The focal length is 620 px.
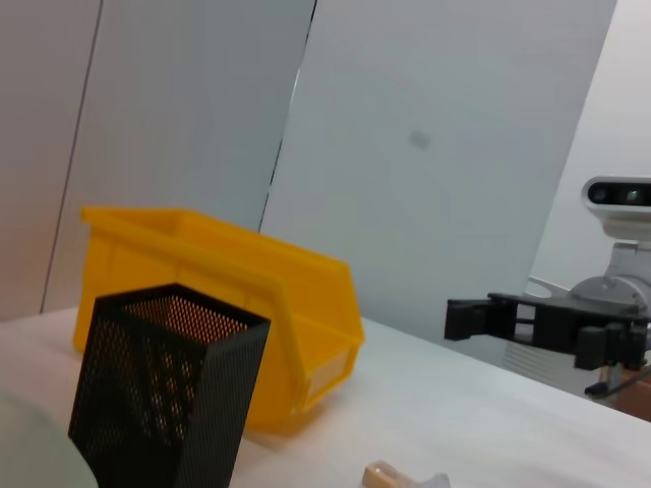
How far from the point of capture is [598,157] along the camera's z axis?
2.310 m

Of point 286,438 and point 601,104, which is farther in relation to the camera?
point 601,104

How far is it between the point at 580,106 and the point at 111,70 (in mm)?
602

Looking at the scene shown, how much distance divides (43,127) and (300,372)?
0.997 feet

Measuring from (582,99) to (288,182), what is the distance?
0.423 meters

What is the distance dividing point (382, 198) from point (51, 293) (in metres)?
0.485

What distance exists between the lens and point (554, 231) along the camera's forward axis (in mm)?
2400

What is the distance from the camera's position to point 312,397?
468 millimetres

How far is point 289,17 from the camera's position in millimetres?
844

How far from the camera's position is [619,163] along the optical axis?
229.7 cm

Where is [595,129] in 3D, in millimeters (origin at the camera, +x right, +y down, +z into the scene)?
(1016, -432, 2298)

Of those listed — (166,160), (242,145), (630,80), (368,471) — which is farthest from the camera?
(630,80)

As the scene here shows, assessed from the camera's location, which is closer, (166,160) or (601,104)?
(166,160)

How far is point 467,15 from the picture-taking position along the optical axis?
0.849 meters

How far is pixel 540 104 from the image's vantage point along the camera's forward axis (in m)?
0.844

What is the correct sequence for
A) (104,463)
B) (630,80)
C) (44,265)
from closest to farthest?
(104,463) < (44,265) < (630,80)

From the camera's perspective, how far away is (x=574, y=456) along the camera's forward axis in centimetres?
57.5

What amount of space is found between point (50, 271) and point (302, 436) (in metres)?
0.285

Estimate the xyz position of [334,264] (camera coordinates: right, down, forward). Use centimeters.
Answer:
(1.4, 1.6, 55.3)

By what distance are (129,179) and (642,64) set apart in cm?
216.2

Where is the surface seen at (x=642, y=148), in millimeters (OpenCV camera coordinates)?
(1172, -356, 2267)

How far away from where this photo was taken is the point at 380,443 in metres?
0.498

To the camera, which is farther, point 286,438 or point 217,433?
point 286,438
